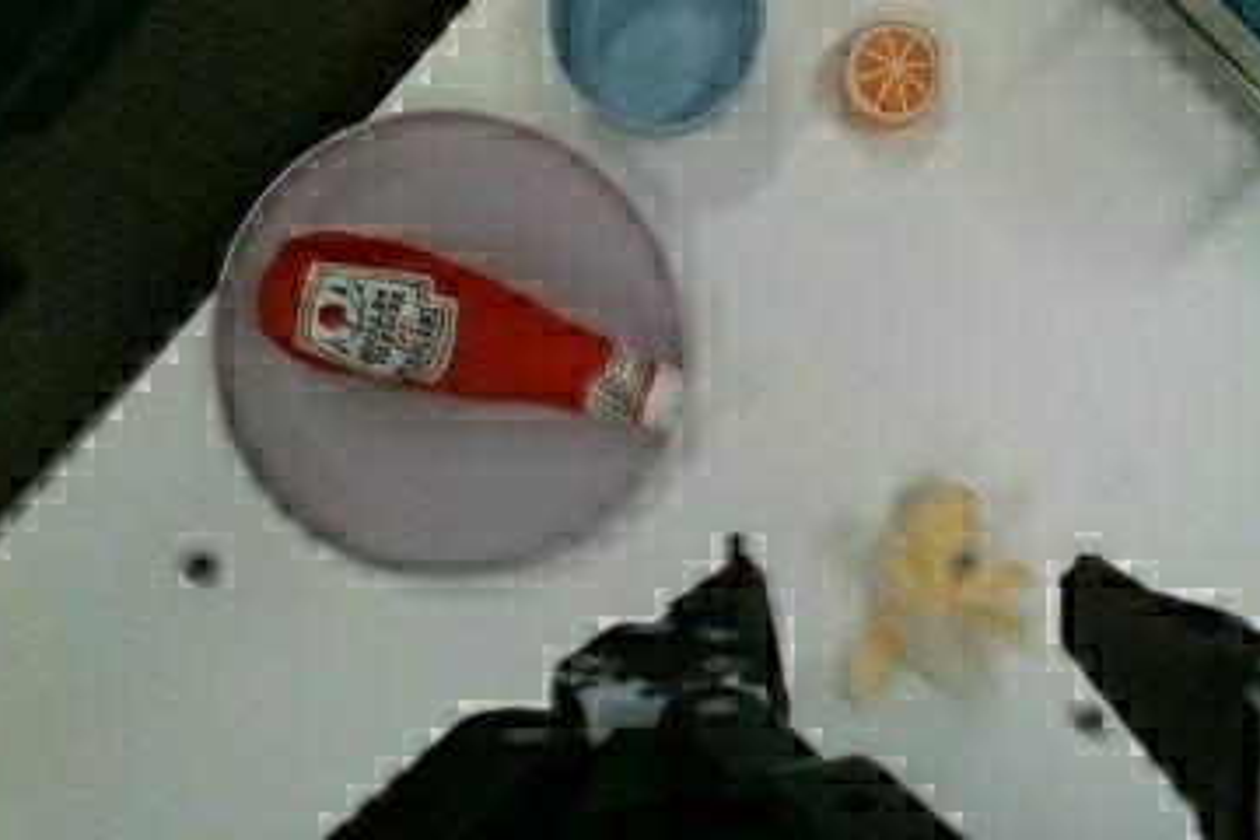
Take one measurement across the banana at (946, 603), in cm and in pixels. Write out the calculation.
Physical size ≈ 9.2 cm
Endpoints: (869, 581), (1030, 628)
Size in pixels = √((1030 - 869)² + (628 - 581)²) = 168 px
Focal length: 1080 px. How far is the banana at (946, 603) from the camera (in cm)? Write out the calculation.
Distance = focal length × physical size / size in pixels = 1080 × 9.2 / 168 = 59.1 cm
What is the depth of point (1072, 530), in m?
0.591
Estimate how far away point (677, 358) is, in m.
0.587
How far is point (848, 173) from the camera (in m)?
0.593
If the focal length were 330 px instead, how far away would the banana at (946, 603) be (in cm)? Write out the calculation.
Distance = focal length × physical size / size in pixels = 330 × 9.2 / 168 = 18.1 cm
